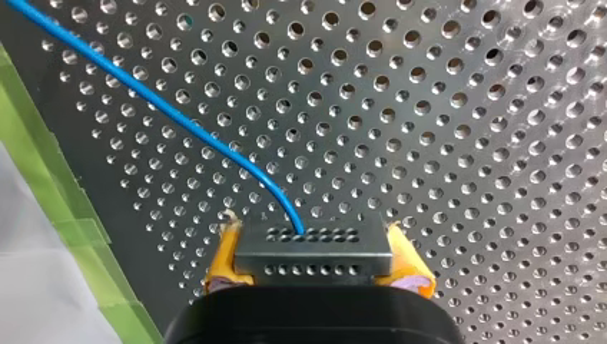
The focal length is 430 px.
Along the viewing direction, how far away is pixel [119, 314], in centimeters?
39.0

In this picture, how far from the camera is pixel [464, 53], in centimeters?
23.4

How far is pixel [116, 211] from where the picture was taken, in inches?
12.8

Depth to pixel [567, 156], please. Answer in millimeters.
257

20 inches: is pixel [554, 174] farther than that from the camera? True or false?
false

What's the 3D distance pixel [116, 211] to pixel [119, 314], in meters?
0.118

